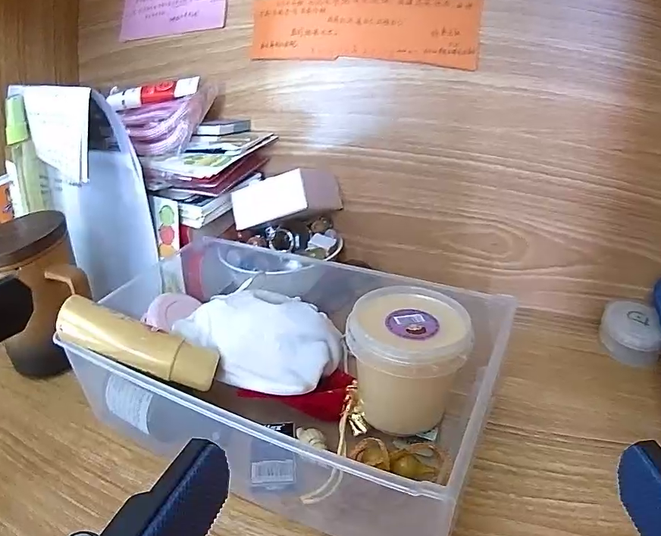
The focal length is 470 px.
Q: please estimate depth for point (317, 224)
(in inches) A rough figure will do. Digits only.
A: 17
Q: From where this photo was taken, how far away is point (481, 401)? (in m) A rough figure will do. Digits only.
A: 0.20
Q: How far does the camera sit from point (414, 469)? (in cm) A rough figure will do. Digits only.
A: 24
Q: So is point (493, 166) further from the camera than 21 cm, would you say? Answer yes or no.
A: yes
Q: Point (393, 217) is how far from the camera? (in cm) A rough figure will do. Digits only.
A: 43
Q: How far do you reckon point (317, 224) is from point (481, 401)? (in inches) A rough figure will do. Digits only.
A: 10
